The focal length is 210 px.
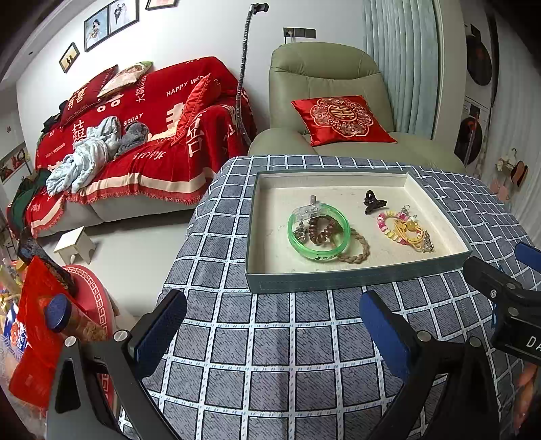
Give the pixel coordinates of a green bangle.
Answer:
(319,254)

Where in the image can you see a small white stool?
(74, 244)

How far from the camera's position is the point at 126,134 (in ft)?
3.450

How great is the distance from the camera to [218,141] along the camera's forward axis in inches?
30.96

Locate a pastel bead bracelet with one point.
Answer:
(388, 231)

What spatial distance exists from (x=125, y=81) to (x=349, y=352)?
1.866 meters

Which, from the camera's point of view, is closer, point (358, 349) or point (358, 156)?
point (358, 349)

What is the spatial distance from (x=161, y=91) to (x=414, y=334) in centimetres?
169.6

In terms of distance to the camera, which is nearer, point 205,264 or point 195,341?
point 195,341

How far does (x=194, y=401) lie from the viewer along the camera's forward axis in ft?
0.424

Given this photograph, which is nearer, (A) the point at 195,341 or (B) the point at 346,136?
(A) the point at 195,341

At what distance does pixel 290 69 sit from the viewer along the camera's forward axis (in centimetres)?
96.0

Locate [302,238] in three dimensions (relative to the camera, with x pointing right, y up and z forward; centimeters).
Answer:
(3.7, -0.8, 25.7)

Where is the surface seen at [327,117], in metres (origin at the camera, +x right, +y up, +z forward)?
(0.251, 0.527, 0.836)

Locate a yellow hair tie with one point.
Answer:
(409, 234)

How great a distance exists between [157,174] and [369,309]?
1017mm

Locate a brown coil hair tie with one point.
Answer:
(321,232)

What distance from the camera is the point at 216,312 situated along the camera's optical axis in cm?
20.0

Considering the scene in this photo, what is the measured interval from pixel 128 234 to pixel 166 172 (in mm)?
630

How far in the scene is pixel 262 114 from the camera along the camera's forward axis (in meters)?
1.462

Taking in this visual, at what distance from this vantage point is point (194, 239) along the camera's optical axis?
0.275 meters

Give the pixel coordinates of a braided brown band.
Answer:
[358, 252]

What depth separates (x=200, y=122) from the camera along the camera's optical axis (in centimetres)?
72.9
